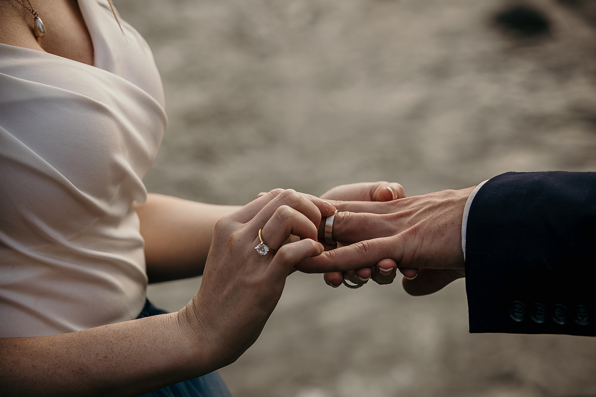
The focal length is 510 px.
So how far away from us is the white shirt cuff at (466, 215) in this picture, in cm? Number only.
43.8
